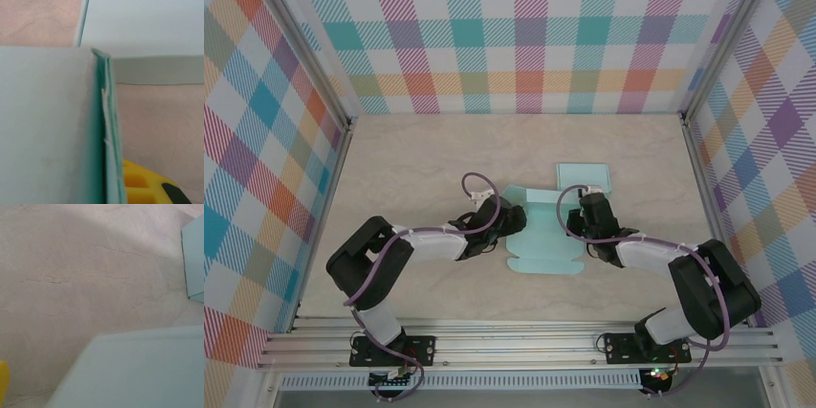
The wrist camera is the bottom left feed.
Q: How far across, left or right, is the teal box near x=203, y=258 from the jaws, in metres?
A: 0.142 metres right
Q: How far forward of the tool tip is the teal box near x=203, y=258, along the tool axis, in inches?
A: Approximately 5.1 inches
